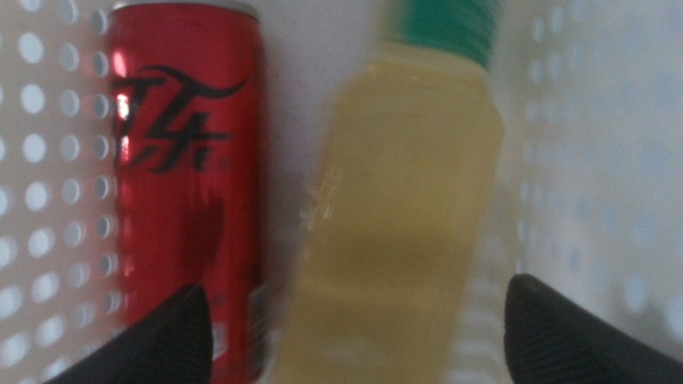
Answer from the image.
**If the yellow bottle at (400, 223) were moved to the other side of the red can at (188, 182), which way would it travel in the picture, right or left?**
left

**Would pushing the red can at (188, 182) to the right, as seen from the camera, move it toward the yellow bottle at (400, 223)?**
yes

